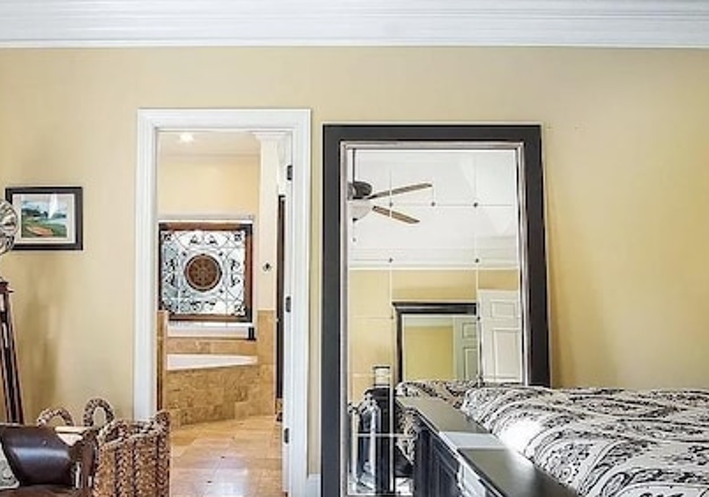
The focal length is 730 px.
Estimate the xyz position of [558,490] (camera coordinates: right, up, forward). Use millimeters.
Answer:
(405, -483, 1432)

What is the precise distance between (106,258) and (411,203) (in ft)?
5.34

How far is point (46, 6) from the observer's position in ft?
12.5

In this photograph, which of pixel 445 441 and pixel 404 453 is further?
pixel 404 453

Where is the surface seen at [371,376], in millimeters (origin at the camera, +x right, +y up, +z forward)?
(85, -658, 3699)

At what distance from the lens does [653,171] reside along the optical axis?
3.90 metres

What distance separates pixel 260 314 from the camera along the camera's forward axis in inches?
304

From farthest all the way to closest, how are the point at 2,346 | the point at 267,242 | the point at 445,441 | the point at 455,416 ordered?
the point at 267,242
the point at 2,346
the point at 455,416
the point at 445,441

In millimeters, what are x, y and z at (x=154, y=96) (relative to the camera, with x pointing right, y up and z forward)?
(-1057, 799, 3854)

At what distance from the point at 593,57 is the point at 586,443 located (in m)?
2.85

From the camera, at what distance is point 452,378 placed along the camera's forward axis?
3.69m

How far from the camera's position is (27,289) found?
3.77 metres

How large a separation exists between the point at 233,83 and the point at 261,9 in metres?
0.40

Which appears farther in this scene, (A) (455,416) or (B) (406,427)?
(B) (406,427)

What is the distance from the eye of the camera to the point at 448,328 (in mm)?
3724

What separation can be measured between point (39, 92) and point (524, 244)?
2663mm

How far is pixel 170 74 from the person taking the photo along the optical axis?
3.87m

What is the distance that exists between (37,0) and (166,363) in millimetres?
3896

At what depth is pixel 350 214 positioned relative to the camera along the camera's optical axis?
379cm

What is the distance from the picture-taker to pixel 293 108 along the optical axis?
386 centimetres

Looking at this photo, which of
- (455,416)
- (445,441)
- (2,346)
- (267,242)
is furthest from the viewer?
(267,242)

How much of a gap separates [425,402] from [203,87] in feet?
6.92

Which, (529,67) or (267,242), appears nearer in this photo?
(529,67)
